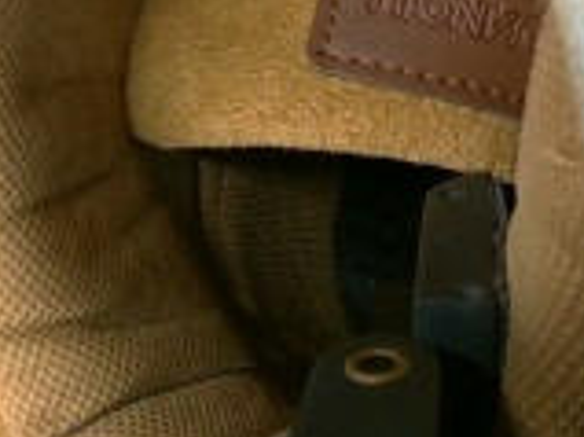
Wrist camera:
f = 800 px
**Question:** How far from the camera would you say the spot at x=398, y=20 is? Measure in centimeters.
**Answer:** 15cm

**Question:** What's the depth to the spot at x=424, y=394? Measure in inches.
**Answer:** 3in

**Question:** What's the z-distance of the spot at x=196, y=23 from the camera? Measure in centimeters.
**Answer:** 17cm

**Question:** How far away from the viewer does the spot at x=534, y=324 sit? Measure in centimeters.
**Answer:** 7cm

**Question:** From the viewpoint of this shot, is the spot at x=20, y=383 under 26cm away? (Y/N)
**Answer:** Y

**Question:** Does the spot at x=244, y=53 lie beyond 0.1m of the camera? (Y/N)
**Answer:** Y

